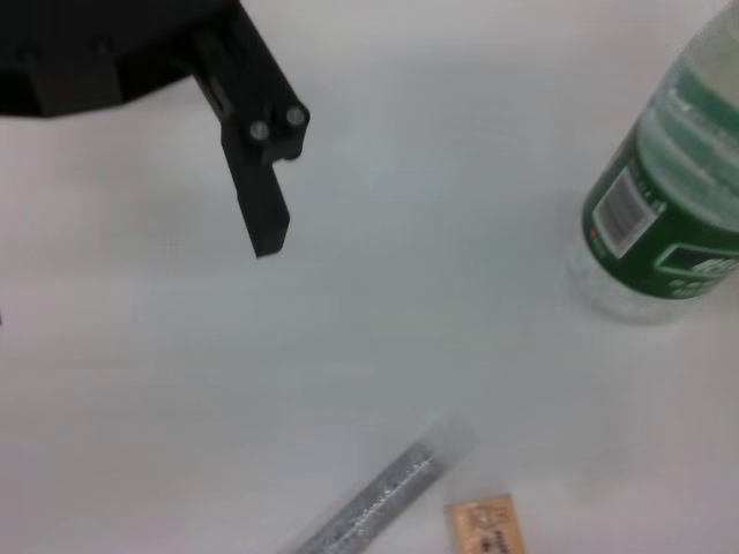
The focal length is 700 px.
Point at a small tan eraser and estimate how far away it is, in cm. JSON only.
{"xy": [486, 528], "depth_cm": 24.0}
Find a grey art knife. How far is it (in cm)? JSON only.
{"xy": [386, 496], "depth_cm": 23.9}
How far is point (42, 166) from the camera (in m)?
0.29
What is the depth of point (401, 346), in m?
0.27
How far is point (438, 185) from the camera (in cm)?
30.2
